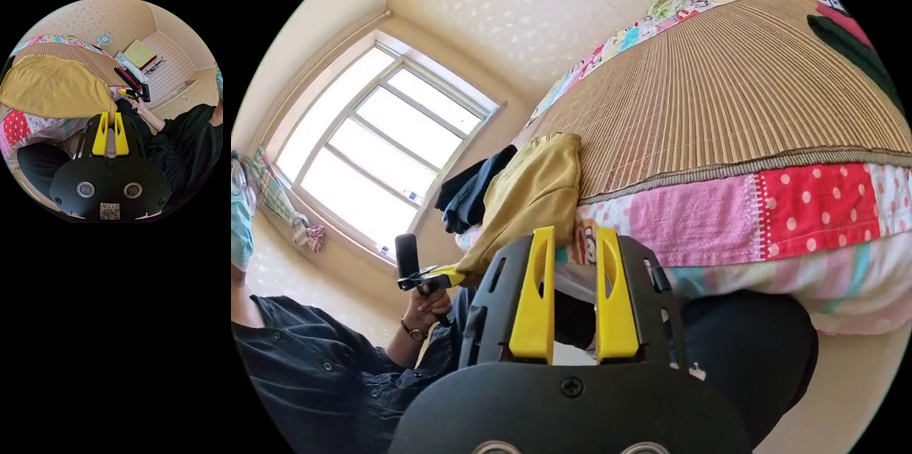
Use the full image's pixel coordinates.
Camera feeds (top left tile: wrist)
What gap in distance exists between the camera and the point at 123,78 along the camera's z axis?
0.673 meters

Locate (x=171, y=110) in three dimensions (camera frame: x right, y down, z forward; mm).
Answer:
(1012, -44, 865)

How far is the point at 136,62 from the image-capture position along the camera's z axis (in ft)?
5.323

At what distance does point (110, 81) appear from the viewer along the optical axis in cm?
43.0

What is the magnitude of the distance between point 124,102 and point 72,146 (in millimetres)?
685

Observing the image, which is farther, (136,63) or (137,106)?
(136,63)

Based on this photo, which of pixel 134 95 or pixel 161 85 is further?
pixel 161 85

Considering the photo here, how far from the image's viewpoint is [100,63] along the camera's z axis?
531 millimetres

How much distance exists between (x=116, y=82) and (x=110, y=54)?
197.6 centimetres

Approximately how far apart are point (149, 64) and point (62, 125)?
101.38 inches

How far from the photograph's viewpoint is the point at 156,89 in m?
1.877

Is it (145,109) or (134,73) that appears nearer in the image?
(145,109)

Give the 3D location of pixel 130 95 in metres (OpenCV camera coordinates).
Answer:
(0.093, -0.099, 0.340)

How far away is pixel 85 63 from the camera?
14.36 inches

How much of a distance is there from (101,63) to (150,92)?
2057mm

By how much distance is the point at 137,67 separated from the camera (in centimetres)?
163.0

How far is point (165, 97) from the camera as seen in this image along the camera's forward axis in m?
1.743
